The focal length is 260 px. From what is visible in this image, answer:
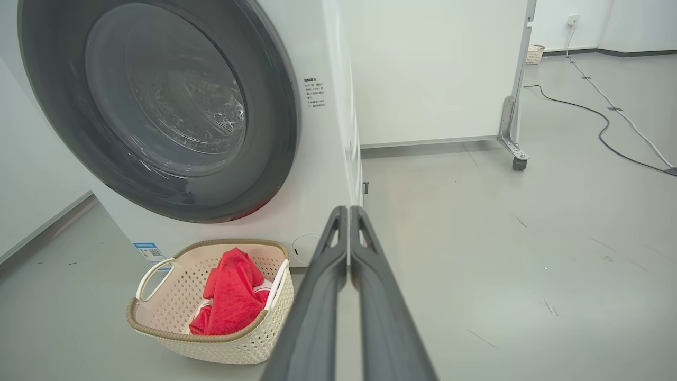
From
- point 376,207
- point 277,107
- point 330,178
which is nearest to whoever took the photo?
point 277,107

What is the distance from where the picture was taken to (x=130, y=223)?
591 millimetres

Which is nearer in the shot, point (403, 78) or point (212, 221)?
point (212, 221)

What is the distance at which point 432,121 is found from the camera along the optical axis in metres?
0.97

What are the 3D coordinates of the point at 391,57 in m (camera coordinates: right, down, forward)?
(0.179, -0.517, 0.870)

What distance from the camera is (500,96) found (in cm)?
89.9

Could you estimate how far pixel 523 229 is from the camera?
2.163 ft

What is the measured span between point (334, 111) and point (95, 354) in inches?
28.12

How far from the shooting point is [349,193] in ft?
1.66

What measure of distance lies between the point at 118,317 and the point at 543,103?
194.9 cm

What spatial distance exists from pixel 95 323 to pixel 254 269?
0.45m

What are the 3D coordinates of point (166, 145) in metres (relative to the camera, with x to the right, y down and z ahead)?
(-0.348, -0.133, 0.521)

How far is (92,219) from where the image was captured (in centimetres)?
102.8

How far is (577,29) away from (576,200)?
2.45m

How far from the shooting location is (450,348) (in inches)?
17.92

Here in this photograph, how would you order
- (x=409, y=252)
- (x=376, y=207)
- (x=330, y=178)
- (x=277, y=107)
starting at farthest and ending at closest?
1. (x=376, y=207)
2. (x=409, y=252)
3. (x=330, y=178)
4. (x=277, y=107)

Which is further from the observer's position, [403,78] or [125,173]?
[403,78]

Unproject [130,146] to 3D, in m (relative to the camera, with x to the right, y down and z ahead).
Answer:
(-0.400, -0.125, 0.492)

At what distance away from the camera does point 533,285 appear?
52.6 cm

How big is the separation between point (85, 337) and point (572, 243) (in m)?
1.16

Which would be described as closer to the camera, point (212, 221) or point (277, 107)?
point (277, 107)

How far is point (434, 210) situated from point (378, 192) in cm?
20.0

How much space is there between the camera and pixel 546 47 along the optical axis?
220.9 centimetres
